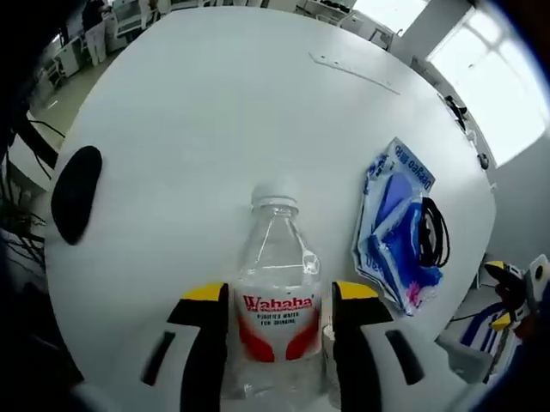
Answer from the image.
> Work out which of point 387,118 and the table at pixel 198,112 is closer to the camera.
The table at pixel 198,112
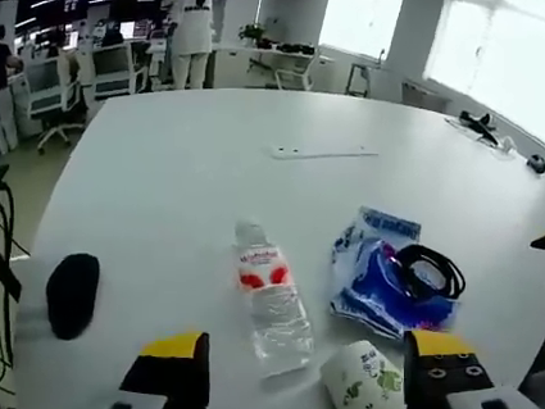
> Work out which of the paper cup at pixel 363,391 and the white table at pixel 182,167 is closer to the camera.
The paper cup
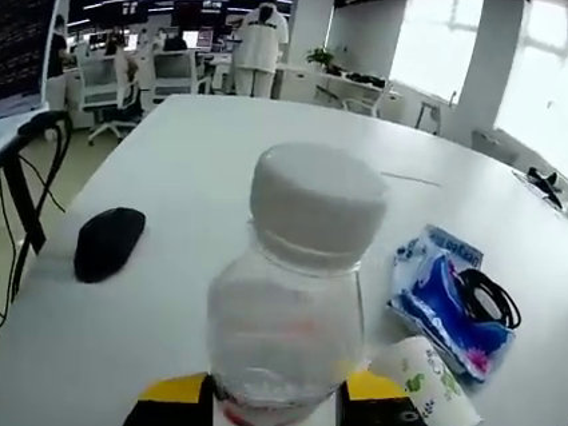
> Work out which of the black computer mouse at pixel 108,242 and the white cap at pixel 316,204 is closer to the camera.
The white cap
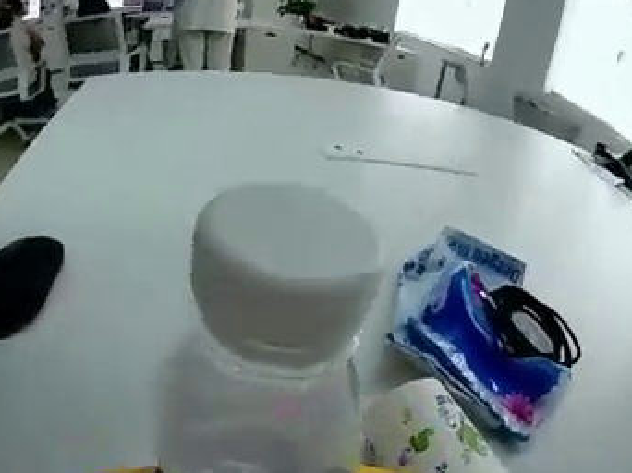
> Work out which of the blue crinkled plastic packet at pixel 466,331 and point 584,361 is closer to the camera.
The blue crinkled plastic packet at pixel 466,331
